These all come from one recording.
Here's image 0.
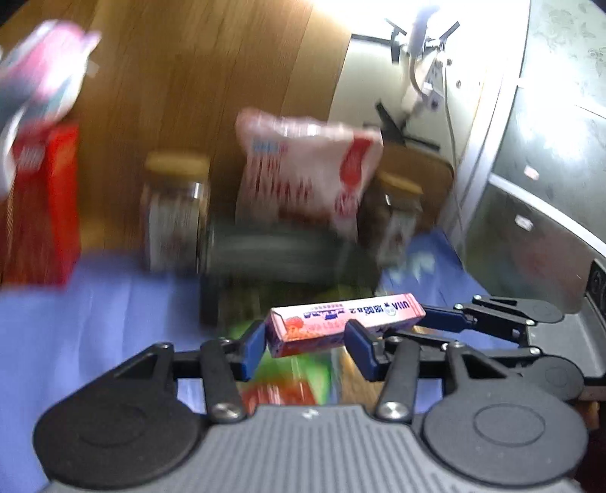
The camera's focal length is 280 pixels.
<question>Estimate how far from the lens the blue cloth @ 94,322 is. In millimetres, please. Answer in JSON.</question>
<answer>{"estimate_mm": 256}</answer>
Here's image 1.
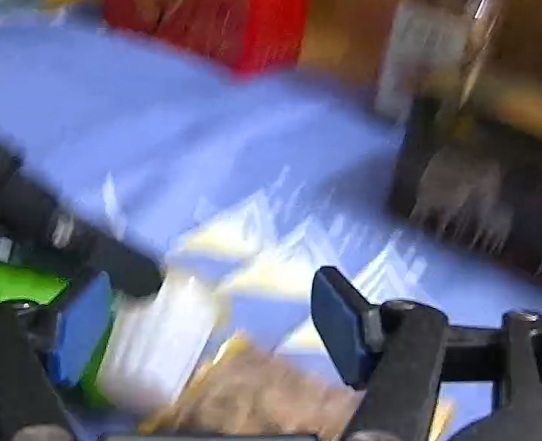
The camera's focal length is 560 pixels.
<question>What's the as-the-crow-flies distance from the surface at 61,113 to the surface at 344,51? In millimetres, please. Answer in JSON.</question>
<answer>{"estimate_mm": 311}</answer>
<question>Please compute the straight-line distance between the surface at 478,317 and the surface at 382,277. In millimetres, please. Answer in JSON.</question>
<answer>{"estimate_mm": 53}</answer>
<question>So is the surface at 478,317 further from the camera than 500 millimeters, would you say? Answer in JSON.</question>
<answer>{"estimate": false}</answer>
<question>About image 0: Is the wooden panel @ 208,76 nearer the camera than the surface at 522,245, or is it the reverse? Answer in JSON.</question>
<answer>{"estimate": "wooden panel @ 208,76"}</answer>
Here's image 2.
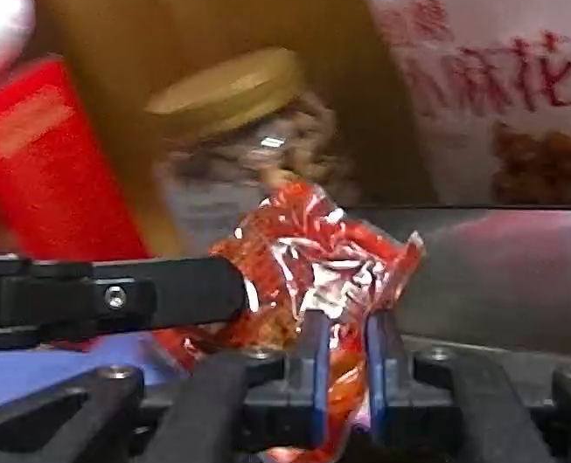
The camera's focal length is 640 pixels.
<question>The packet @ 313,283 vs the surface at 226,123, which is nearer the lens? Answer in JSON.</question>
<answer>{"estimate": "packet @ 313,283"}</answer>
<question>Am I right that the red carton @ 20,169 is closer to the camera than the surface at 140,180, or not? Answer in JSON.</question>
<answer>{"estimate": true}</answer>
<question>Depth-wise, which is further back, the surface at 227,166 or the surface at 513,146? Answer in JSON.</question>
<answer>{"estimate": "surface at 227,166"}</answer>
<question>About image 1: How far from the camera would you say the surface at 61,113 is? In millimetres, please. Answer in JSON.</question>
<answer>{"estimate_mm": 385}</answer>
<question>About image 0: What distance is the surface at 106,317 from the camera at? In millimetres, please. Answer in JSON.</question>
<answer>{"estimate_mm": 271}</answer>
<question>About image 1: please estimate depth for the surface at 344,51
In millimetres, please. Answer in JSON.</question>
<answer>{"estimate_mm": 568}</answer>
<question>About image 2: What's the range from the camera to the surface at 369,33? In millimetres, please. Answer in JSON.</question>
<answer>{"estimate_mm": 360}</answer>
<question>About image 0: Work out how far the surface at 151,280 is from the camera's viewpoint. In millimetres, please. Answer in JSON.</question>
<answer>{"estimate_mm": 349}</answer>
